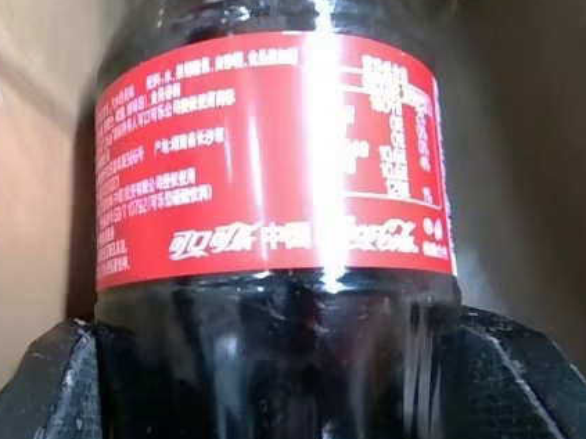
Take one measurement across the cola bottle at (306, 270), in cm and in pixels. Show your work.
Real size ≈ 5.7 cm
Endpoints: (97, 273), (454, 269)
Apparent size = √((454 - 97)² + (273 - 269)²) = 357 px
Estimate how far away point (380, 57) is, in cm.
8.4
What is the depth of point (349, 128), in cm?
7.9
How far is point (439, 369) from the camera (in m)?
0.083
